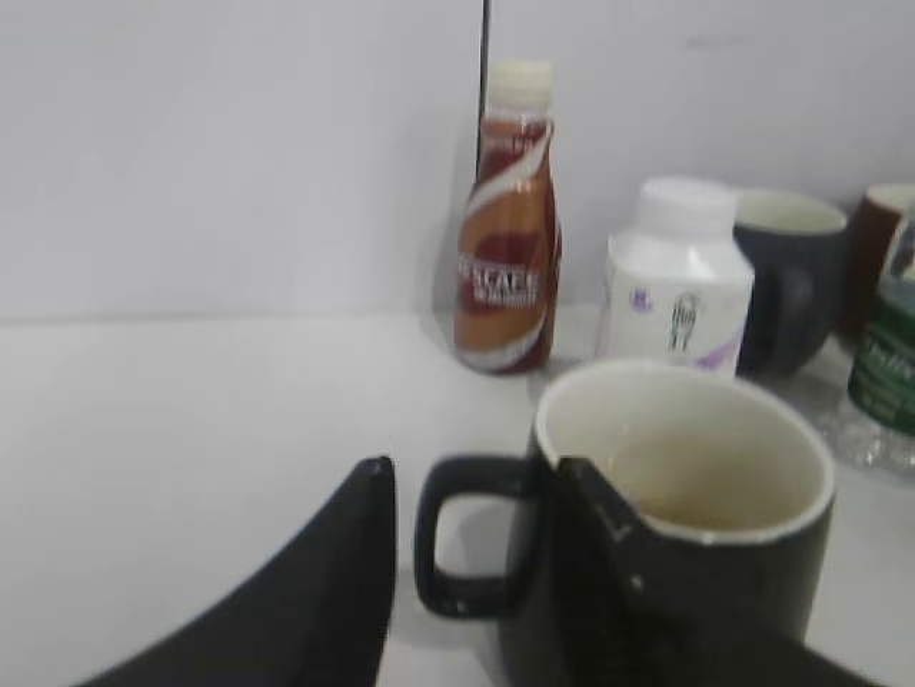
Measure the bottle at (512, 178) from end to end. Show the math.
Physical size ≈ 15.9 cm
Edge pixels: (503, 373), (518, 61)
Size in pixels = √((518 - 503)² + (373 - 61)²) = 312 px
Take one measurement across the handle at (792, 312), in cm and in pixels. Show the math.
Physical size ≈ 5.0 cm
Edge pixels: (786, 368), (798, 269)
Size in pixels = √((798 - 786)² + (368 - 269)²) = 100 px
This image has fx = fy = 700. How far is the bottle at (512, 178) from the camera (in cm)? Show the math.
Depth = focal length · physical size / size in pixels = 700 · 15.9 / 312 = 35.7 cm
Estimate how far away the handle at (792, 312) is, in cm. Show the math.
Depth = focal length · physical size / size in pixels = 700 · 5.0 / 100 = 35.0 cm
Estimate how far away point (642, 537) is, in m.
0.090
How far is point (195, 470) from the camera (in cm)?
30.4
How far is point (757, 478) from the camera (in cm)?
20.9
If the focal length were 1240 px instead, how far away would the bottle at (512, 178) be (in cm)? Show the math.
Depth = focal length · physical size / size in pixels = 1240 · 15.9 / 312 = 63.2 cm
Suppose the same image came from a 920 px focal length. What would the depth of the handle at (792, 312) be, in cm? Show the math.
Depth = focal length · physical size / size in pixels = 920 · 5.0 / 100 = 46.0 cm
